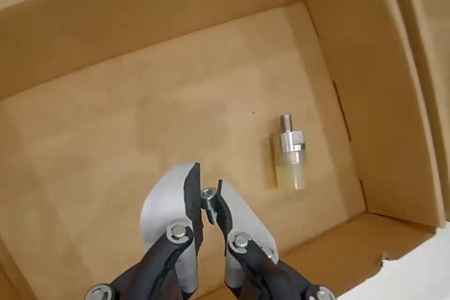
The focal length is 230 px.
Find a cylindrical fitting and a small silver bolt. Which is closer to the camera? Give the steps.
Cylindrical fitting: pixel (290, 160), depth ≈ 17.5 cm
Small silver bolt: pixel (209, 205), depth ≈ 12.8 cm
Comparison: 12.8 < 17.5
Closer to the camera: small silver bolt
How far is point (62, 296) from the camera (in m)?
0.161
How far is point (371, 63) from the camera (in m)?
0.156
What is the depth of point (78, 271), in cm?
16.3
